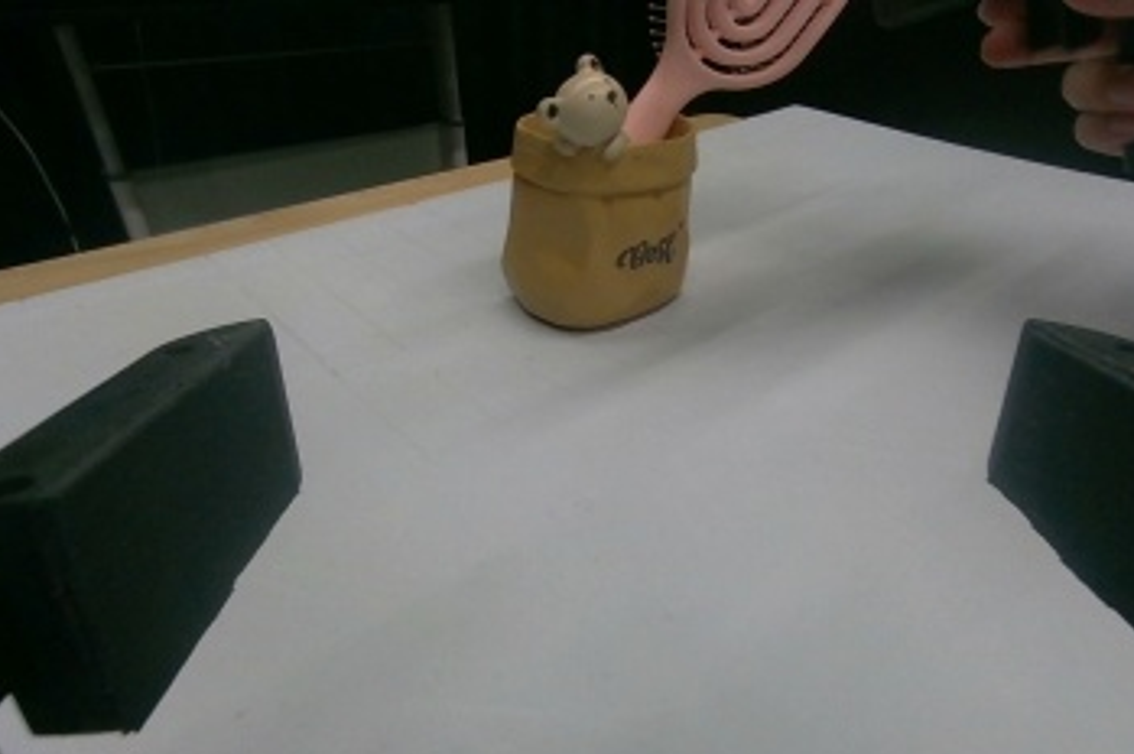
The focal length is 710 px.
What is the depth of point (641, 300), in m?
0.31
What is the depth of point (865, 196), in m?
0.47
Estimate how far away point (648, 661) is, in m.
0.17
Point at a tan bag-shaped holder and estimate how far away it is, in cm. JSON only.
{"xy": [596, 251], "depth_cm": 28.3}
